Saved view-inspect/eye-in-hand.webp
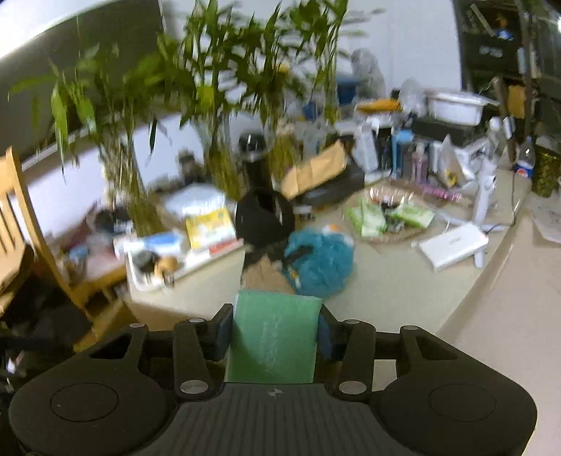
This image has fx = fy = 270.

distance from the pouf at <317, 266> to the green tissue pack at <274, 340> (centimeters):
32.0
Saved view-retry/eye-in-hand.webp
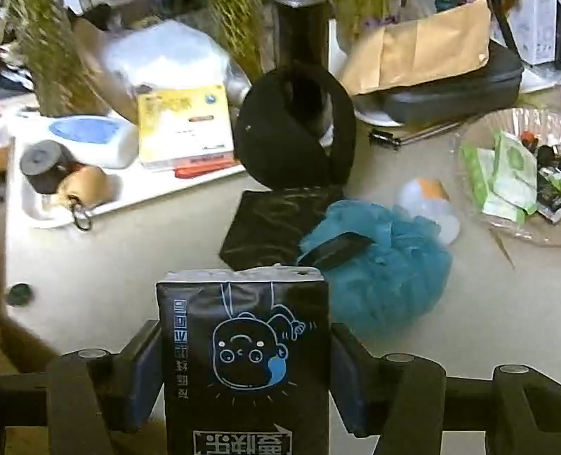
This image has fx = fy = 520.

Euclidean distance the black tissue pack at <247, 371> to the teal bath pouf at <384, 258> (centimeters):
29.9
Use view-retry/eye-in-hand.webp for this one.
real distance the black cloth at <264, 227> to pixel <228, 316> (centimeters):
42.3
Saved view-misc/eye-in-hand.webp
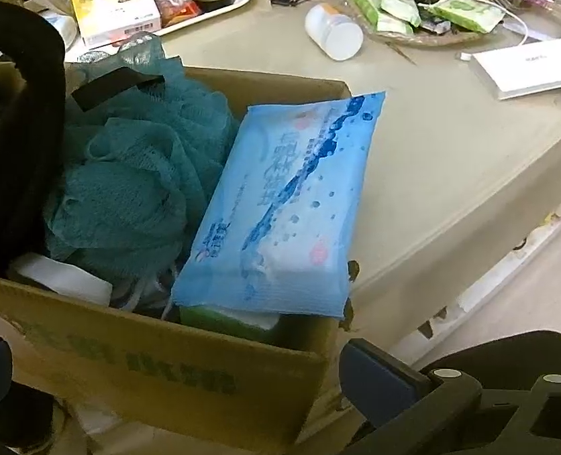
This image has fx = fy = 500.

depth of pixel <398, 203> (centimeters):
45.9
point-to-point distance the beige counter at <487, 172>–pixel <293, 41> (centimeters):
31.1
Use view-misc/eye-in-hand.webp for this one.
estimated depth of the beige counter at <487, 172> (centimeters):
48.5
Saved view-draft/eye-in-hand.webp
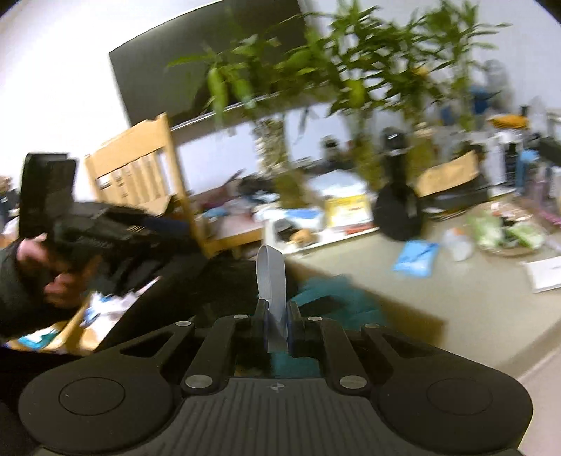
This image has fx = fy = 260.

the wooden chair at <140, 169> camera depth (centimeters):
81.2
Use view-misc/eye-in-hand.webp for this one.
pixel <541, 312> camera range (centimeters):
89.3
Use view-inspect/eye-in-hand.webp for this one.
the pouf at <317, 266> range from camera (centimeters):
42.2
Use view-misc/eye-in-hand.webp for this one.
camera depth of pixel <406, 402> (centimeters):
9.7
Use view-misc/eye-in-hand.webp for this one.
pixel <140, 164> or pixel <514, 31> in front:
pixel <140, 164>
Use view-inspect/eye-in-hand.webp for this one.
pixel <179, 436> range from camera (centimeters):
3.7
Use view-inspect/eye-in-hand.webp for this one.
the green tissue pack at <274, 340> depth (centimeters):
10.9
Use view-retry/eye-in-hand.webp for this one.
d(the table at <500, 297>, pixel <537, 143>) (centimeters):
25.5
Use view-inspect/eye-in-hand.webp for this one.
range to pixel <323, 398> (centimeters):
5.1
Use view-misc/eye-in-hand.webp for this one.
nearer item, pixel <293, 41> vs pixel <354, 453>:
pixel <354, 453>
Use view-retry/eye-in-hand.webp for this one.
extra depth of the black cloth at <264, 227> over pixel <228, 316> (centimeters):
42.2
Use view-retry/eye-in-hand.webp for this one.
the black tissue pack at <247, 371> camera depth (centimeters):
11.4
